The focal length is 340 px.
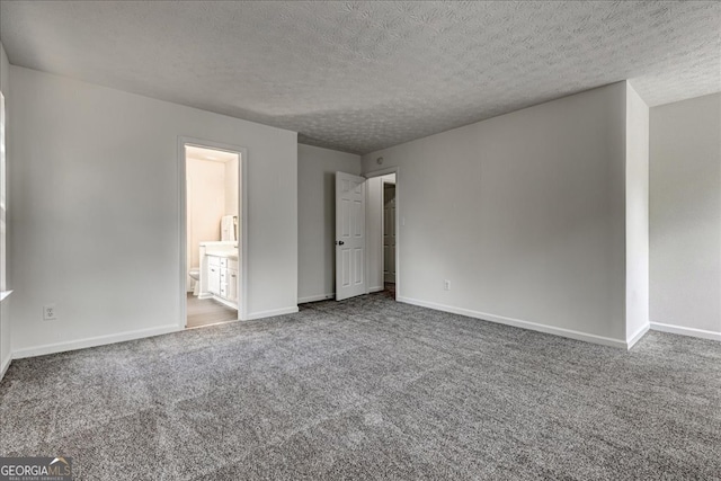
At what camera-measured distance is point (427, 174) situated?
4941 mm

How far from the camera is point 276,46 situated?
2.54 m

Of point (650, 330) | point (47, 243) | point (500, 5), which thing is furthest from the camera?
point (650, 330)

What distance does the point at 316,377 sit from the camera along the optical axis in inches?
99.9

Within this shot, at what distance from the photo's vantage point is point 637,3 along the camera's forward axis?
2.07 m

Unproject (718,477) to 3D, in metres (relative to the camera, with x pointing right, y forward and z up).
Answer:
(1.59, 1.52, -1.05)

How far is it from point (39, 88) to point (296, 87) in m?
2.20

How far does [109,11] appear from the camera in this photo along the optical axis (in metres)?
2.13

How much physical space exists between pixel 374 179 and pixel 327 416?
4.99 metres

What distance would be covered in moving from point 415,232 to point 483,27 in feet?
10.3

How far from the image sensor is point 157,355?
2998 millimetres

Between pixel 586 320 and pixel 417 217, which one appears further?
pixel 417 217

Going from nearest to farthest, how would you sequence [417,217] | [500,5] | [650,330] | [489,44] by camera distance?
[500,5], [489,44], [650,330], [417,217]

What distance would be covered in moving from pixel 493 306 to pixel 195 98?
4.08 meters

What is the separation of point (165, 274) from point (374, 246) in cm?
362

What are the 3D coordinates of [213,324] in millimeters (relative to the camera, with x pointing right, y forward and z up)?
(-1721, 4004, -989)

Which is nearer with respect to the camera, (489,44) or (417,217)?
(489,44)

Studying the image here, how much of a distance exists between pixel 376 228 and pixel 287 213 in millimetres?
2273

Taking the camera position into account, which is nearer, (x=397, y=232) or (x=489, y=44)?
(x=489, y=44)

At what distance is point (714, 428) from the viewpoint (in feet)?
6.19

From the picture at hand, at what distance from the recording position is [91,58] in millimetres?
2707

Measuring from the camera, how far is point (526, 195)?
3871mm

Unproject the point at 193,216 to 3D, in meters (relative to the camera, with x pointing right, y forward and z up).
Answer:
(-3.15, 6.44, 0.45)
